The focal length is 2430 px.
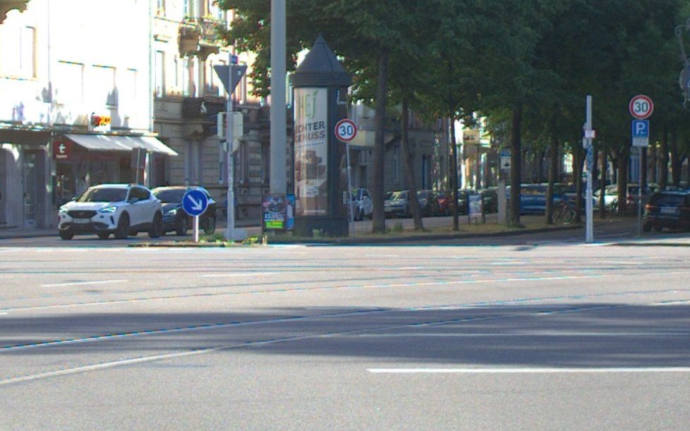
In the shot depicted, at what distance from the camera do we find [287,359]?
58.2 feet

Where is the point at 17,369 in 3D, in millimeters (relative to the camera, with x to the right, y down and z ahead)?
(-2259, 1058, 16701)

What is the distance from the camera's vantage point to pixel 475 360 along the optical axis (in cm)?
1792

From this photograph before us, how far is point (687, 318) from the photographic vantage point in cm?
2250

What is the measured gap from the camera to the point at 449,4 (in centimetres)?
7183

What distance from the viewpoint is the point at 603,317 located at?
22727mm

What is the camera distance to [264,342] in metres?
19.4

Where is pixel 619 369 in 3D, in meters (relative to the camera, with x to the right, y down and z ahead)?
(1.95, 1.09, 17.35)

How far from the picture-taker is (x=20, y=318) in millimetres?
22097

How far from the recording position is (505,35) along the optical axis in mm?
69417

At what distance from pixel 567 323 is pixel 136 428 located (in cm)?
919

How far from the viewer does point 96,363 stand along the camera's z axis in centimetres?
1731

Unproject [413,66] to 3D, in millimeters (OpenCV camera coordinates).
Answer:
(2078, -4475, 73615)

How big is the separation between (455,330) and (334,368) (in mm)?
3638

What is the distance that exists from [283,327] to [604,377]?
4940 mm

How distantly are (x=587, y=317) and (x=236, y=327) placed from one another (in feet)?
11.5
